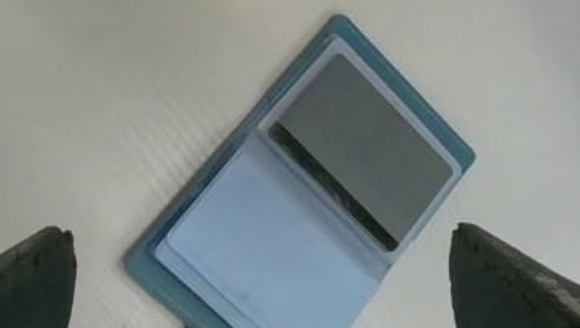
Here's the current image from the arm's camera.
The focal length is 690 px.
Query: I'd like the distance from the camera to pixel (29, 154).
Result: 0.279 meters
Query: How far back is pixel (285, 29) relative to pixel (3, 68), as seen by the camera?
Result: 0.050 meters
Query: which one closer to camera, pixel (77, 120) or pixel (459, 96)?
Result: Pixel (77, 120)
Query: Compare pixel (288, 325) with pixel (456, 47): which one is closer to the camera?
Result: Pixel (288, 325)
